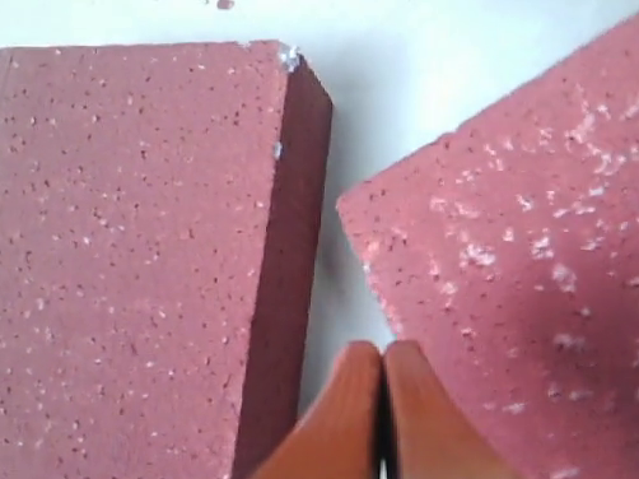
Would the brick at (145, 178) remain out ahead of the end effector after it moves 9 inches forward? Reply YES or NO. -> NO
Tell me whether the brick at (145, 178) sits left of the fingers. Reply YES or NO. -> YES
